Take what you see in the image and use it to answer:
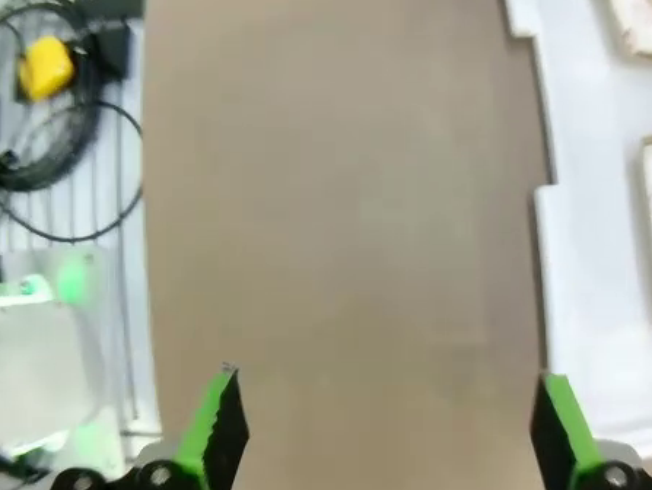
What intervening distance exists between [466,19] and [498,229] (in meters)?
0.145

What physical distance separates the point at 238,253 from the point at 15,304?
0.854ft

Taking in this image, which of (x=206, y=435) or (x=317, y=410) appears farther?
(x=317, y=410)

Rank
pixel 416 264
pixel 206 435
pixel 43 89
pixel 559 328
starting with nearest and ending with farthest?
pixel 206 435
pixel 559 328
pixel 416 264
pixel 43 89

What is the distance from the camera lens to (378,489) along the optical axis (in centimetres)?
32.6

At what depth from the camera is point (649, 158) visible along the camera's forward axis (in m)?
0.300

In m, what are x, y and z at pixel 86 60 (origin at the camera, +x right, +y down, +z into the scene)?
(-0.252, -0.189, 0.491)

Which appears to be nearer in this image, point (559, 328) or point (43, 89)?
point (559, 328)

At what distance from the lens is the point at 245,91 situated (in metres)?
0.345

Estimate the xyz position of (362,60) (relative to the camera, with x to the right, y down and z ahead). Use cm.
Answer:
(2.3, -12.2, 33.7)

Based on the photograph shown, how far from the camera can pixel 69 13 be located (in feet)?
1.620

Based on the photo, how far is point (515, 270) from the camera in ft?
1.053

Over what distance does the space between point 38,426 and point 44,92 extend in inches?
13.11

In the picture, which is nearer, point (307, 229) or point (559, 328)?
point (559, 328)

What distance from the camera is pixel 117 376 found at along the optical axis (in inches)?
19.78

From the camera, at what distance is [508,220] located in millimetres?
323

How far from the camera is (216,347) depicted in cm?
34.1

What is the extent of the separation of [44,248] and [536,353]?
18.94 inches

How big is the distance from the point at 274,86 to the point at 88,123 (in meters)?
0.266

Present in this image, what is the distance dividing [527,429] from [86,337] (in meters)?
0.410

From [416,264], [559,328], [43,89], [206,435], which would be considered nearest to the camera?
[206,435]

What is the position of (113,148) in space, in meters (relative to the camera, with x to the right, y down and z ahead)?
(-0.221, -0.098, 0.511)

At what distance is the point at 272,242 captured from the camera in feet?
1.113
